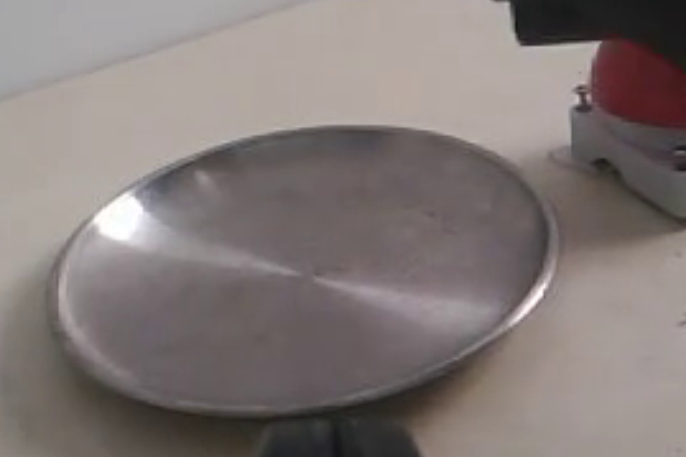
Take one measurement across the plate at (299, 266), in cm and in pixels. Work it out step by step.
Physical size ≈ 19.9 cm
Edges: (55, 321), (552, 221)
Size in the image = √((552 − 55)² + (321 − 221)²) = 507 px
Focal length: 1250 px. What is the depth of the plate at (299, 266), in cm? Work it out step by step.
Depth = focal length × physical size / size in the image = 1250 × 19.9 / 507 = 49.1 cm
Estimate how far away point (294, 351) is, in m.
0.47
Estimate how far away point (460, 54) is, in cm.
68.7
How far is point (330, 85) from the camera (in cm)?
67.8
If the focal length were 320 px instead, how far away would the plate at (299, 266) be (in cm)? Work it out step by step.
Depth = focal length × physical size / size in the image = 320 × 19.9 / 507 = 12.6 cm
